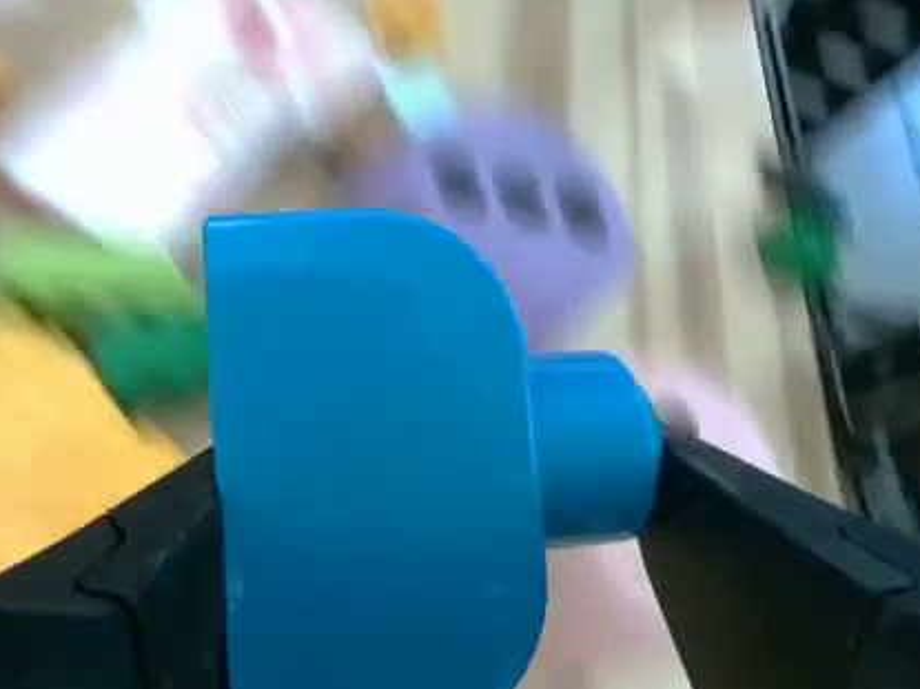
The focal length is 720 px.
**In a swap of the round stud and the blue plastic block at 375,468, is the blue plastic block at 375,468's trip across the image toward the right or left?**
right

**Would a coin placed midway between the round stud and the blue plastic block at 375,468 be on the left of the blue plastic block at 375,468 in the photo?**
no

